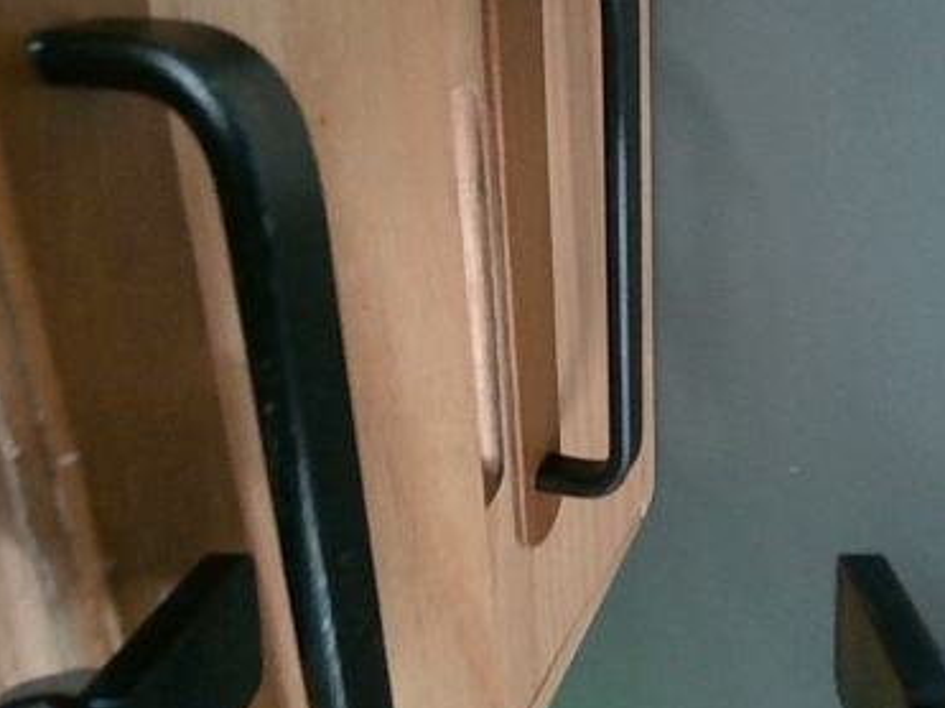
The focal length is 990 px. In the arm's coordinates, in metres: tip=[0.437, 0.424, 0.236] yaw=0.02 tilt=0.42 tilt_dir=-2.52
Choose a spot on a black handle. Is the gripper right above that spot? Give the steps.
Black handle: pixel (566, 477)
Spot straight below the gripper: (802, 149)
Offset right in the image ~ -0.046 m
Offset up in the image ~ -0.071 m
Image right, in the arm's axes = (cos(yaw), sin(yaw)) = (cos(0.02), sin(0.02)) = (1.000, 0.020)
Image up, in the arm's axes = (-sin(yaw), cos(yaw)) = (-0.020, 1.000)
Move = offset right * image right + offset up * image up = -0.046 * (1.000, 0.020) + (-0.071) * (-0.020, 1.000) = (-0.045, -0.072) m
New position = tip + move = (0.437, 0.424) + (-0.045, -0.072) = (0.392, 0.352) m
Length of the move = sqrt((-0.045)**2 + (-0.072)**2) = 0.085 m
Lined up (within 0.02 m)? 0.085 >= 0.02, so no
